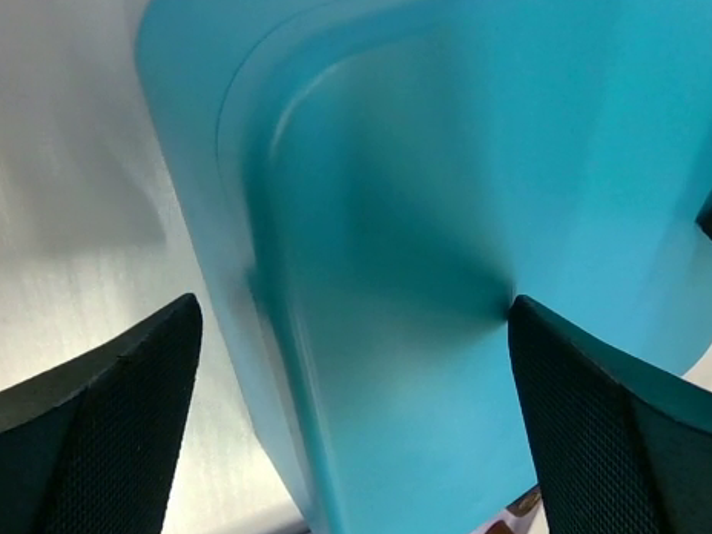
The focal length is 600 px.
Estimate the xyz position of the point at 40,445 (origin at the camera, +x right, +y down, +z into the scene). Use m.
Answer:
(-0.039, 0.022, 0.076)

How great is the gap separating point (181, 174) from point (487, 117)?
0.231 ft

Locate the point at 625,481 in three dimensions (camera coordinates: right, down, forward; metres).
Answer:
(0.038, 0.030, 0.084)

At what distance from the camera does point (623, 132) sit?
13.4 cm

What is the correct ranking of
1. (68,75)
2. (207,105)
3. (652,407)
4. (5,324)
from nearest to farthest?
(652,407) < (207,105) < (68,75) < (5,324)

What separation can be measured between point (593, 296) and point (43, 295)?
14.4 centimetres

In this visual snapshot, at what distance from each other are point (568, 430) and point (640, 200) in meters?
0.075

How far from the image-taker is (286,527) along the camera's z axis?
261 millimetres

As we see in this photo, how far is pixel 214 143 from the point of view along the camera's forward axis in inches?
4.04

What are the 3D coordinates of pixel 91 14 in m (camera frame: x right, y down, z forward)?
(-0.056, -0.053, 0.125)

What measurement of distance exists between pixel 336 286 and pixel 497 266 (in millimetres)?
42

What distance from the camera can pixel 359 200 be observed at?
0.103 meters

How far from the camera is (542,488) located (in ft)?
0.402

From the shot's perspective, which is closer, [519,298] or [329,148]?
[329,148]

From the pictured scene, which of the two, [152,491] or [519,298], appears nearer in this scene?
[152,491]

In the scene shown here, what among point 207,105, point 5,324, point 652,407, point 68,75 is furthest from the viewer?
point 5,324

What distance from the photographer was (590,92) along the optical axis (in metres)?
0.121

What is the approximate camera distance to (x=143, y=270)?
0.163 meters

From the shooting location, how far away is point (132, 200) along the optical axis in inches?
5.93

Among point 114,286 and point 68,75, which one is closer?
point 68,75

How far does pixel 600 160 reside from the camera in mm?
135

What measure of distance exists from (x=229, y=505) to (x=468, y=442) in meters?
0.112
